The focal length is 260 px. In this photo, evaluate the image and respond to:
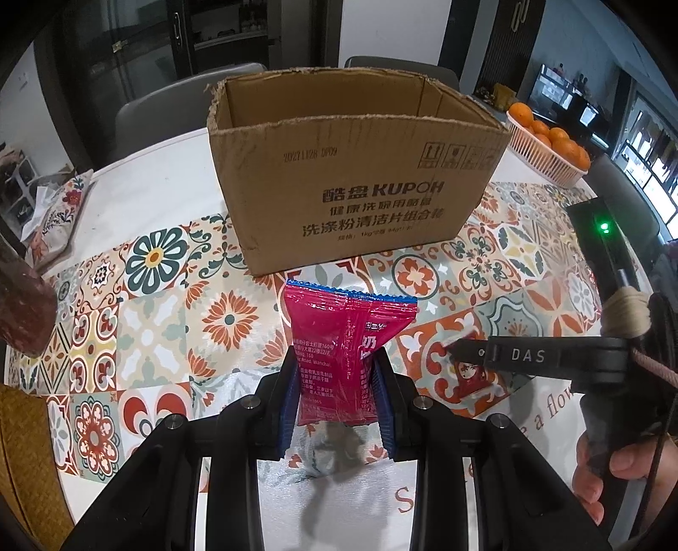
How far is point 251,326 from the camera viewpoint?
0.222 meters

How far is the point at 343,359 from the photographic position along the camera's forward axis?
0.321ft

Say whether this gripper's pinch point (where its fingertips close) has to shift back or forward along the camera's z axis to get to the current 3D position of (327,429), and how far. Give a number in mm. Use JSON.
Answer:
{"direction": "forward", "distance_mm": 54}

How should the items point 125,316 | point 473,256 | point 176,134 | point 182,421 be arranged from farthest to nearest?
point 176,134 → point 473,256 → point 125,316 → point 182,421

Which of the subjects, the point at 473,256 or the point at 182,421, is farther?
the point at 473,256

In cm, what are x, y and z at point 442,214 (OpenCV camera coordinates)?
(10.4, -7.3, 23.4)

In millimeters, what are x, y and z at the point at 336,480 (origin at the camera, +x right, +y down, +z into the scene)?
(0, 150, 163)

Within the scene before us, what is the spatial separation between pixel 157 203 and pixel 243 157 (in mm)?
270

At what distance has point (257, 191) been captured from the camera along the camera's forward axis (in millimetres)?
157

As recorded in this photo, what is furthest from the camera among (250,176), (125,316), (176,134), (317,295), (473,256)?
(176,134)

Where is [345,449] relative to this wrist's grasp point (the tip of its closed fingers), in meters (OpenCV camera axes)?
(0.008, 0.092, 0.047)

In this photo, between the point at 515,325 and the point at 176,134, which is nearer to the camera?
the point at 515,325

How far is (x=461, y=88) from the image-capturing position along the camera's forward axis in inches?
77.59

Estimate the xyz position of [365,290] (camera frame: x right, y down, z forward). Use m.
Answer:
(0.028, 0.003, 0.248)

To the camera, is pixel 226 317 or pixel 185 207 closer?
pixel 226 317

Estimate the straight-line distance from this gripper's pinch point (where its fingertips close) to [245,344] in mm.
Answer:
115

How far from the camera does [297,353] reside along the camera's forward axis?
0.101m

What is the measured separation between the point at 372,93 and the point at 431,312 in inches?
9.85

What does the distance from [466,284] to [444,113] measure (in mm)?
196

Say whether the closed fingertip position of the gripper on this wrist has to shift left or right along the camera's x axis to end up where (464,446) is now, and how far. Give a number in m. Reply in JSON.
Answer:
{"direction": "right", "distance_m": 0.038}

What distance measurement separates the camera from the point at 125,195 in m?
0.314

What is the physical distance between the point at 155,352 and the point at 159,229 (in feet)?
0.540

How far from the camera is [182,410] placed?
0.589 ft

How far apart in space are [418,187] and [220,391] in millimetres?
235

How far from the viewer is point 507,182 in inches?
14.88

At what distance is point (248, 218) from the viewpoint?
0.175 meters

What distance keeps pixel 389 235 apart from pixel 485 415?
196 mm
